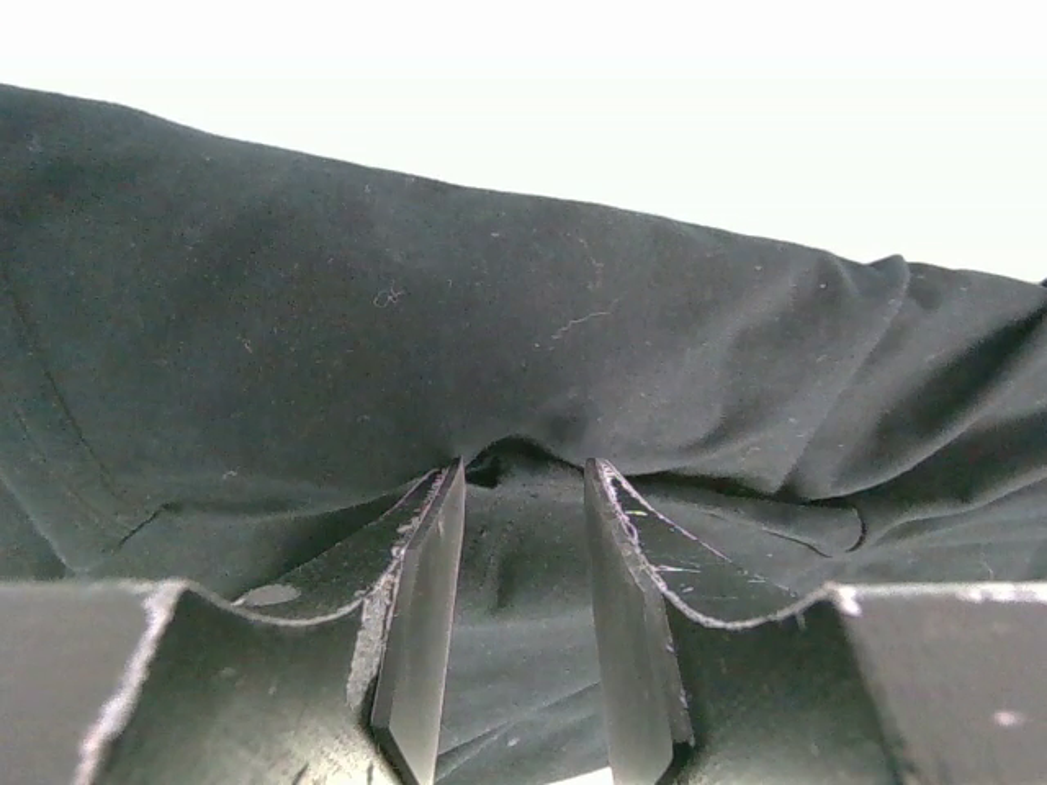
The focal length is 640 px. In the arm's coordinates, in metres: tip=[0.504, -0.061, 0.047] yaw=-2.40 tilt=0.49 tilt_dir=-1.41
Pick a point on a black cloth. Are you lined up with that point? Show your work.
Black cloth: at (252, 334)
Where the gripper would land: (516, 463)
Offset right in the image ≈ -0.050 m
Offset up in the image ≈ 0.043 m
Image right, in the arm's axes = (cos(yaw), sin(yaw)) = (cos(-2.40), sin(-2.40)) = (-0.737, -0.675)
Image up, in the arm's axes = (-sin(yaw), cos(yaw)) = (0.675, -0.737)
Move = offset right * image right + offset up * image up = -0.050 * (-0.737, -0.675) + 0.043 * (0.675, -0.737) = (0.066, 0.002) m
New position = tip + move = (0.504, -0.061) + (0.066, 0.002) = (0.570, -0.059) m
Distance to move = sqrt(0.066^2 + 0.002^2) = 0.066 m
Lined up (within 0.02 m)? 0.066 >= 0.02, so no
